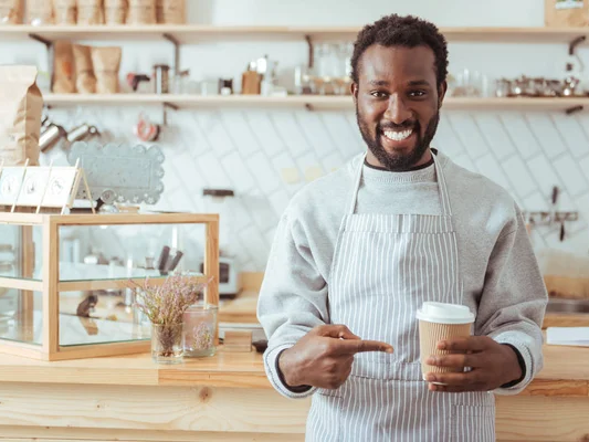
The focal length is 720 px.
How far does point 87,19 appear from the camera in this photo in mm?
3962

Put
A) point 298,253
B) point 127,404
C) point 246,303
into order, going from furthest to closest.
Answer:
1. point 246,303
2. point 127,404
3. point 298,253

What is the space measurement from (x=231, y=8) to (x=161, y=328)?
2.70m

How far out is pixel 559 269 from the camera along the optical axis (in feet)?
12.5

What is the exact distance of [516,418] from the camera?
1848 mm

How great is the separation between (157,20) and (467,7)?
69.1 inches

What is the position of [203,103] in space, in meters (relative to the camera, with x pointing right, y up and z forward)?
(-0.52, 0.68, 4.12)

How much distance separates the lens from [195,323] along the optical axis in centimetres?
196

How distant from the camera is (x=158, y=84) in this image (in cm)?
397

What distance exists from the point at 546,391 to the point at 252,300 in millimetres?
2102

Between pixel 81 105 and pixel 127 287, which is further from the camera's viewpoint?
pixel 81 105

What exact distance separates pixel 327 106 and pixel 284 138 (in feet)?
1.01

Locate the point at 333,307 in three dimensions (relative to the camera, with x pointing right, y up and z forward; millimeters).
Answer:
(80, -178, 1472)

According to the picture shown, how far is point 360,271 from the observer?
4.72 feet

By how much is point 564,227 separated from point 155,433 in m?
2.88

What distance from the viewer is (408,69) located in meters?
1.37

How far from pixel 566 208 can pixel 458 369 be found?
311cm

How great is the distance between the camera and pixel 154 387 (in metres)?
1.91

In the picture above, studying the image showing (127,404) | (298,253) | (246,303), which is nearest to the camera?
(298,253)

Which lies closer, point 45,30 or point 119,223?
point 119,223

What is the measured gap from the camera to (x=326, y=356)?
1.25 meters

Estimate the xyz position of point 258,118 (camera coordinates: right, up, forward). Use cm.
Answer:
(-21, 59, 414)

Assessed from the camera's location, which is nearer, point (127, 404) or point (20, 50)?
point (127, 404)
